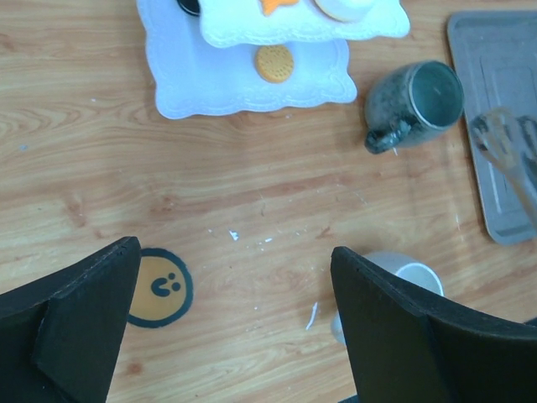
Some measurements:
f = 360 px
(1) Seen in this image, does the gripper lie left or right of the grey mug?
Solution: left
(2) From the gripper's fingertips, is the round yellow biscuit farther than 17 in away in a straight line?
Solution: No.
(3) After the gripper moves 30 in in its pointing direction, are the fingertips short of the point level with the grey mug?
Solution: No.
